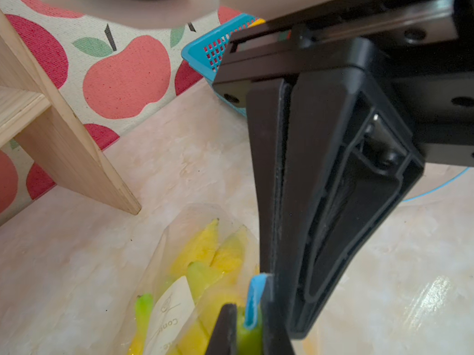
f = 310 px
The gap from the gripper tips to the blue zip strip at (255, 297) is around 1.1 cm.
